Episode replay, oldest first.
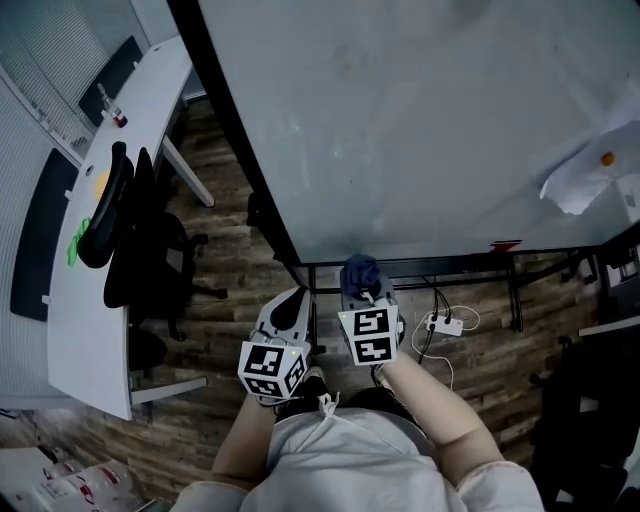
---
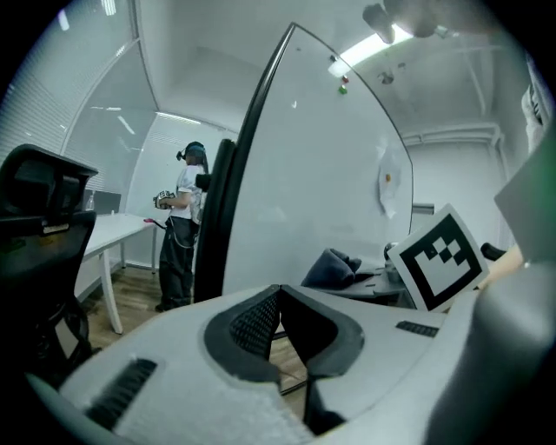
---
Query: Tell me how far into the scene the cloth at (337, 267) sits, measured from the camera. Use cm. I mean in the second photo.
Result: roughly 14 cm
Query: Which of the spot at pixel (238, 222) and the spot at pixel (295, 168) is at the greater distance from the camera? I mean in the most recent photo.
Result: the spot at pixel (295, 168)
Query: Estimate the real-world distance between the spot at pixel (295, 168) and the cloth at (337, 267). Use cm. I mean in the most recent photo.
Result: roughly 17 cm
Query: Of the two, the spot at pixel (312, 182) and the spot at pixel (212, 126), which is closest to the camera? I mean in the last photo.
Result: the spot at pixel (312, 182)
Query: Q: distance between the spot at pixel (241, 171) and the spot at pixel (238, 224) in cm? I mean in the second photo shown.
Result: roughly 7 cm
